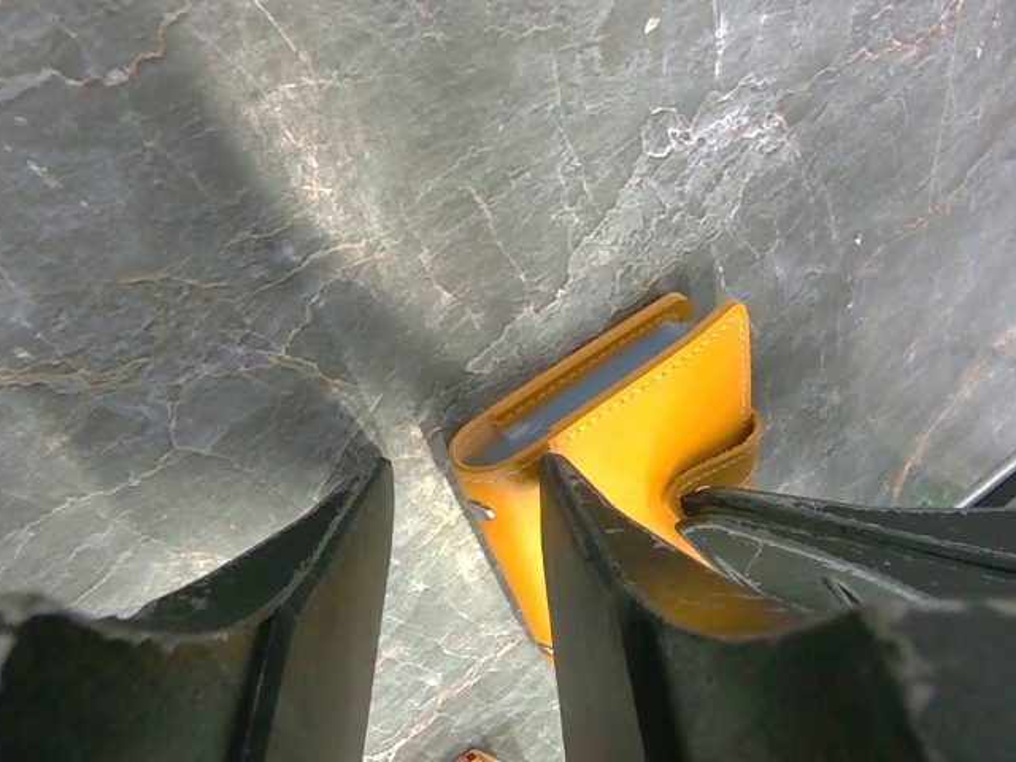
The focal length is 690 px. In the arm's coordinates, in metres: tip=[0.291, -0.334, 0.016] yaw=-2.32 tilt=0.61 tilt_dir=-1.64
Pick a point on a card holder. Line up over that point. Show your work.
Card holder: at (638, 408)
Going straight down, the gripper lands at: (455, 462)
Error right in the image: about 0.043 m
Error up in the image: about 0.007 m
Image right, in the arm's axes = (cos(yaw), sin(yaw)) = (cos(-2.32), sin(-2.32)) = (-0.681, -0.732)
Image up, in the arm's axes = (-sin(yaw), cos(yaw)) = (0.732, -0.681)
Move = error right * image right + error up * image up = 0.043 * (-0.681, -0.732) + 0.007 * (0.732, -0.681) = (-0.024, -0.036) m
Goal = tip + move = (0.291, -0.334) + (-0.024, -0.036) = (0.267, -0.370) m
Length of the move = sqrt((-0.024)^2 + (-0.036)^2) = 0.043 m
Lined up already (within 0.02 m)? 0.043 >= 0.02, so no
